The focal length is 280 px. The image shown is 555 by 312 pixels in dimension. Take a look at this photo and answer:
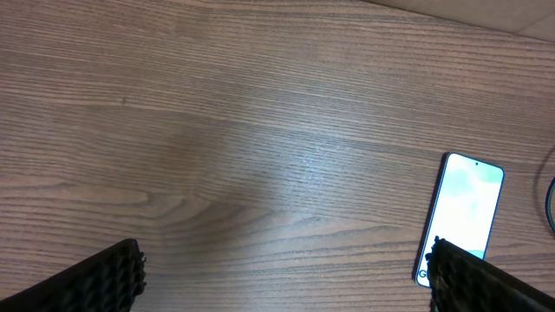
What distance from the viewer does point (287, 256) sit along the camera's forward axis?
1.015 ft

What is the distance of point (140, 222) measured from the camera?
0.294 meters

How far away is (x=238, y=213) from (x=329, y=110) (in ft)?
0.503

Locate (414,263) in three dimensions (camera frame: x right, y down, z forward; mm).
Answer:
(158, 124, 325)

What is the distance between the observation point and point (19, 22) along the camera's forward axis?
11.39 inches

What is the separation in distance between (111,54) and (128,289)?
11.39 inches

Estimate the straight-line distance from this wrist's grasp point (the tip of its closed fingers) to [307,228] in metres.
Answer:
0.225

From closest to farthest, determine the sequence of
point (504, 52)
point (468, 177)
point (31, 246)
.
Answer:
point (31, 246) < point (468, 177) < point (504, 52)

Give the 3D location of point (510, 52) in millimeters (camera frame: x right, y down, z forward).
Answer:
(290, -130, 348)

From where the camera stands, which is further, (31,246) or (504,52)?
(504,52)

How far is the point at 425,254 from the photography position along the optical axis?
0.321 m

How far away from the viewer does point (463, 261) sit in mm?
75

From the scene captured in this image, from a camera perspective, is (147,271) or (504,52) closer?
(147,271)

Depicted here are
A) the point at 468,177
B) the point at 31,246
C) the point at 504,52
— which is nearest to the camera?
the point at 31,246

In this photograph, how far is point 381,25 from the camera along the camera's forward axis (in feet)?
1.086

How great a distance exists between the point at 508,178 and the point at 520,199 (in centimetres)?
3.0

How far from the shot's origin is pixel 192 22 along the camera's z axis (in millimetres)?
308

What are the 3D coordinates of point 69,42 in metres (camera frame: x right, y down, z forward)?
(-0.220, -0.120, 0.294)

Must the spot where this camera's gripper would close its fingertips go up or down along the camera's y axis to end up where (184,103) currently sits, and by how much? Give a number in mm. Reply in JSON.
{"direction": "up", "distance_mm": 91}

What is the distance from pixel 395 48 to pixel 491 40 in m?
0.128

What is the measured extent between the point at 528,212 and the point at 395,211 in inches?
6.80

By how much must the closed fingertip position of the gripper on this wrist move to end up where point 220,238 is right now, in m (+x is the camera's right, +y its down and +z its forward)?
(-0.061, 0.055, 0.207)

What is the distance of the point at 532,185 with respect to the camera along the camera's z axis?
0.345m

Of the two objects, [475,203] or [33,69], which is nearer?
[33,69]

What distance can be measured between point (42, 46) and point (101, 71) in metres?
0.064

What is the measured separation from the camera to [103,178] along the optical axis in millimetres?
292

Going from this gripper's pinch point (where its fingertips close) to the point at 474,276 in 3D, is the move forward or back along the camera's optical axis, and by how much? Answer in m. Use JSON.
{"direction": "back", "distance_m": 0.025}
